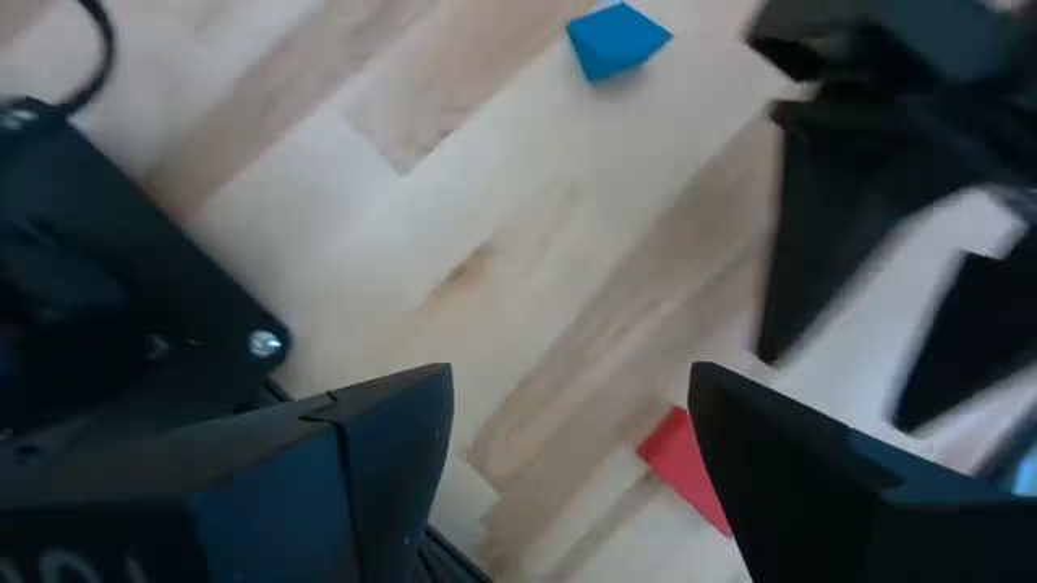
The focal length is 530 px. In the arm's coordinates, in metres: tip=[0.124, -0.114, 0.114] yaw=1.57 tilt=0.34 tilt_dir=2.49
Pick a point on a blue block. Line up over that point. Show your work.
Blue block: at (618, 38)
Going straight down, the gripper lands at: (486, 317)
Error right in the image ≈ 0.057 m
Error up in the image ≈ 0.122 m
Image right, in the arm's axes = (cos(yaw), sin(yaw)) = (cos(1.57), sin(1.57)) = (0.001, 1.000)
Image up, in the arm's axes = (-sin(yaw), cos(yaw)) = (-1.000, 0.001)
Move = error right × image right + error up × image up = 0.057 × (0.001, 1.000) + 0.122 × (-1.000, 0.001) = (-0.122, 0.057) m
Goal = tip + move = (0.124, -0.114) + (-0.122, 0.057) = (0.002, -0.057) m
Length of the move = √((-0.122)² + 0.057²) = 0.135 m
Lined up already (within 0.02 m)? 0.135 ≥ 0.02, so no
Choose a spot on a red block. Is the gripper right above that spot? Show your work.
Red block: at (668, 451)
Going straight down, the gripper lands at: (486, 317)
Error right in the image ≈ 0.083 m
Error up in the image ≈ -0.064 m
Image right, in the arm's axes = (cos(yaw), sin(yaw)) = (cos(1.57), sin(1.57)) = (0.001, 1.000)
Image up, in the arm's axes = (-sin(yaw), cos(yaw)) = (-1.000, 0.001)
Move = error right × image right + error up × image up = 0.083 × (0.001, 1.000) + (-0.064) × (-1.000, 0.001) = (0.064, 0.083) m
Goal = tip + move = (0.124, -0.114) + (0.064, 0.083) = (0.188, -0.031) m
Length of the move = √(0.064² + 0.083²) = 0.105 m
Lined up (within 0.02 m)? 0.105 ≥ 0.02, so no
